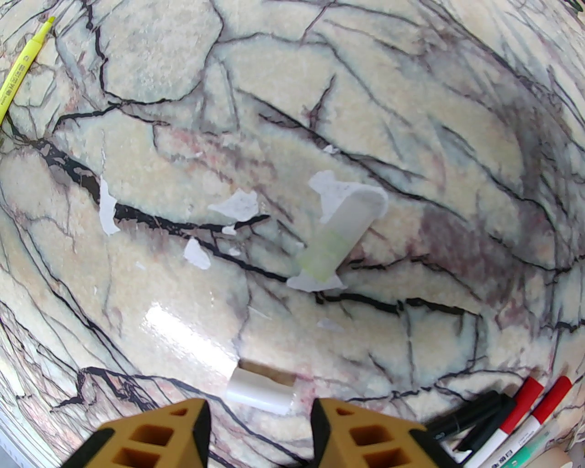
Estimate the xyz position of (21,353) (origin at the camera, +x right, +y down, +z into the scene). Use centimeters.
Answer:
(-19.2, 9.3, 16.8)

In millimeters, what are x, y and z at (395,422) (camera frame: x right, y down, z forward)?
(35, 49, 64)

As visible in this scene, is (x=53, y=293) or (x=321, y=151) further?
(x=53, y=293)

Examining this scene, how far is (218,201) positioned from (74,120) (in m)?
0.111

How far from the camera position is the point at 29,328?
6.45 inches

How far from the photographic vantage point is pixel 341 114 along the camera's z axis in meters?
0.131

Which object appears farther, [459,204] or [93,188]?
[93,188]

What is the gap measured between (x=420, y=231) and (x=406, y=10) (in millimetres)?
127

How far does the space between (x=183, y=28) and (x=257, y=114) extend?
7.5cm

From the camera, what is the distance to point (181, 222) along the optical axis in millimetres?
143

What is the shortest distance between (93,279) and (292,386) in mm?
122

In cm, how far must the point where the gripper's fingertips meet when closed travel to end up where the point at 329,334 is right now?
5.4

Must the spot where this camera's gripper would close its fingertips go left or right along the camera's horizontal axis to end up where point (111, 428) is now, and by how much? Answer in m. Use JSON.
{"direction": "left", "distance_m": 0.042}

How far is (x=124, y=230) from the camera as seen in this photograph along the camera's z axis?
0.148 m

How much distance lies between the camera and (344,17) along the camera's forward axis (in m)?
0.127

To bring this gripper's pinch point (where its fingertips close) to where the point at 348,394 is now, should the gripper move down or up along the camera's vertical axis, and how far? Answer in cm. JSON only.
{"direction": "down", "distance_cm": 3.0}

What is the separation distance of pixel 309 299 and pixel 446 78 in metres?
0.135

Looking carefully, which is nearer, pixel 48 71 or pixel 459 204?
pixel 459 204

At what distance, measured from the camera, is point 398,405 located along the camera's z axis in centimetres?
13.2

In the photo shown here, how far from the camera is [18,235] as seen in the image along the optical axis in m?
0.161

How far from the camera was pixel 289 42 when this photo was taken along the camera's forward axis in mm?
132

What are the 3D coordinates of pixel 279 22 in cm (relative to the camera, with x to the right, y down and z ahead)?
(0.8, -11.4, 13.2)

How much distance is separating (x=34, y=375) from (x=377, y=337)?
0.799ft

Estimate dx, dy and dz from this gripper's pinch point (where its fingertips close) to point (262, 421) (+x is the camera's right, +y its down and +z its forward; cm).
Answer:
(-0.3, 5.0, 5.2)

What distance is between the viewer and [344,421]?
6.8 cm
